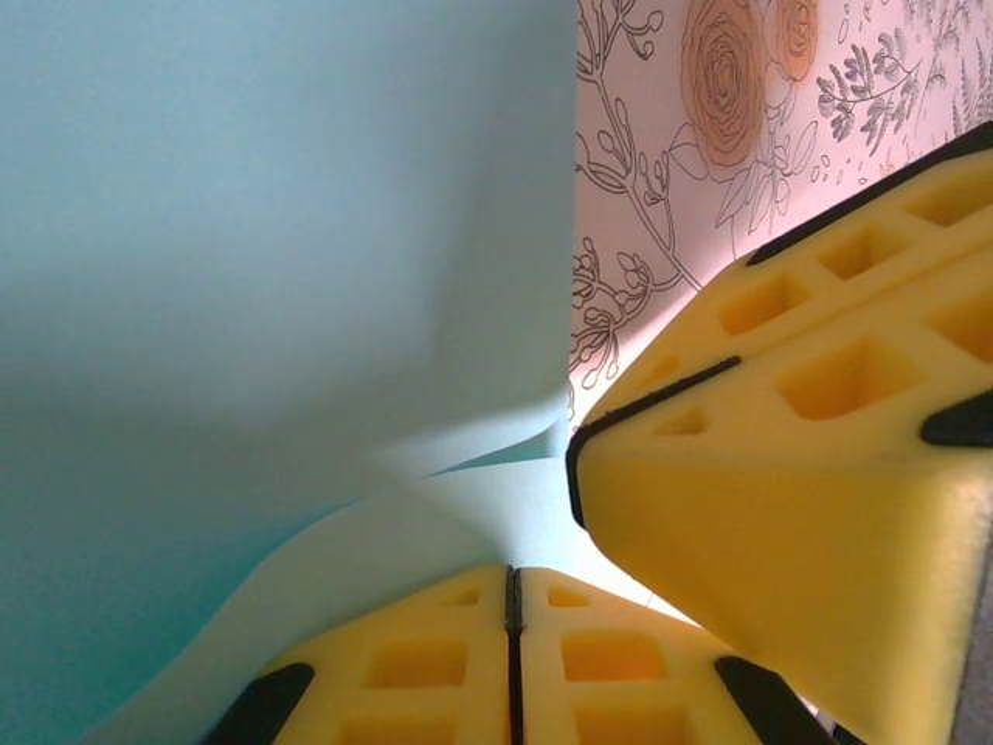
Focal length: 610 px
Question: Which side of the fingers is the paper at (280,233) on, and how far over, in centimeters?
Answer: The lateral shift required before the jaws line up with the paper at (280,233) is 2.5 centimeters to the left.

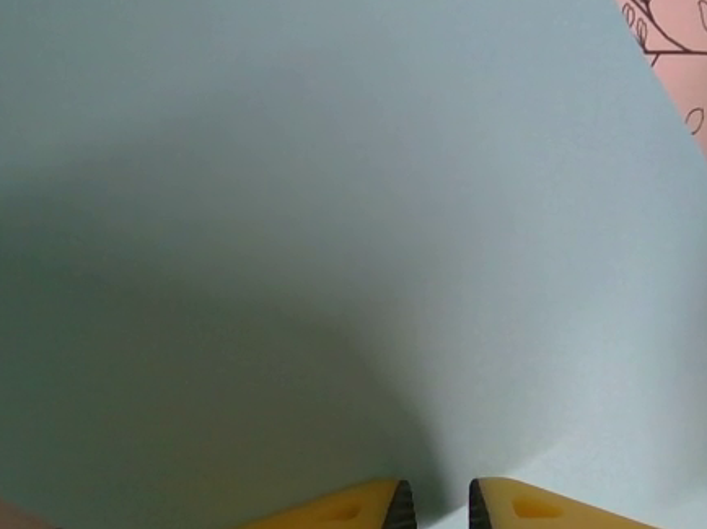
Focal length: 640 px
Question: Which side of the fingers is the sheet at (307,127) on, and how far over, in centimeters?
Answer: The lateral shift required before the jaws line up with the sheet at (307,127) is 1.6 centimeters to the left.

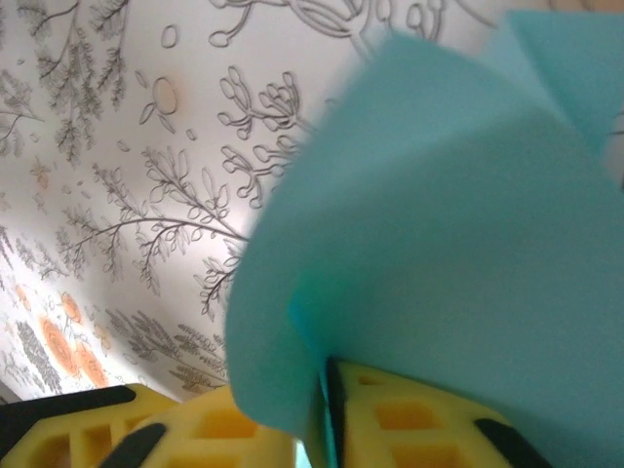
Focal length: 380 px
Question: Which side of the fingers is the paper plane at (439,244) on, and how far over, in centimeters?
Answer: The lateral shift required before the jaws line up with the paper plane at (439,244) is 1.9 centimeters to the right.

